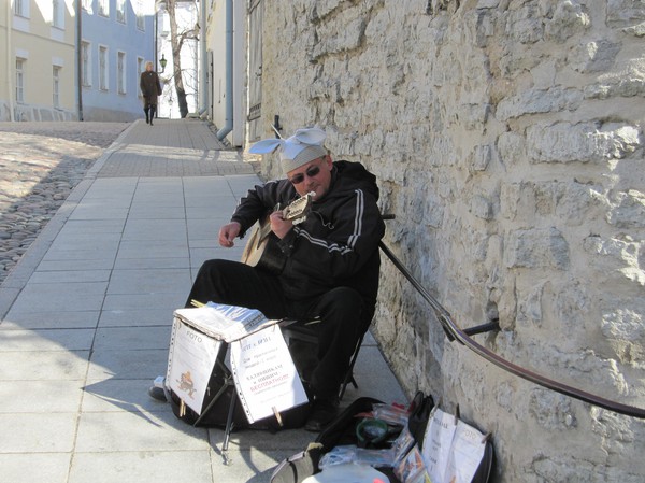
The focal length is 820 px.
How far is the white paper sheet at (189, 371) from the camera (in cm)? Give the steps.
Endpoints: (175, 316), (198, 414)
Real size ≈ 40.8 cm
Size in pixels = √((198 − 175)² + (414 − 316)²) = 101 px
Distance = focal length × real size ÷ size in pixels = 820 × 40.8 ÷ 101 = 331.2 cm
